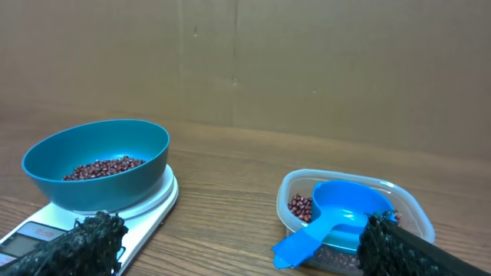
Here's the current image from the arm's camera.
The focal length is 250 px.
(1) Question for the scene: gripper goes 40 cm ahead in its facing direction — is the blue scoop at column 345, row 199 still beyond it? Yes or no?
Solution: No
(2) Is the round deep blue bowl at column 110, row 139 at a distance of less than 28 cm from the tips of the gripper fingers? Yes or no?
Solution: No
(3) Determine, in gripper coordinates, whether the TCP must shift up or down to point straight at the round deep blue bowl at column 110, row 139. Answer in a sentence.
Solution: For pointing at the round deep blue bowl at column 110, row 139, the required vertical shift in the gripper's frame is down.
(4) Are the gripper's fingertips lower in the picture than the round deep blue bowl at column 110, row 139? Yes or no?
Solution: Yes.
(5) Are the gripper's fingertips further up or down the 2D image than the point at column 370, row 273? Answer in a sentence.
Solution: The gripper's fingertips are further up in the 2D image.
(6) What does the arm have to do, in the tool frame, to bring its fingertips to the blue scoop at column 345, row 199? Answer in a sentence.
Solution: The hand-frame displacement from the fingertips to the blue scoop at column 345, row 199 is 13.1 cm to the right, 13.6 cm down and 18.7 cm forward.
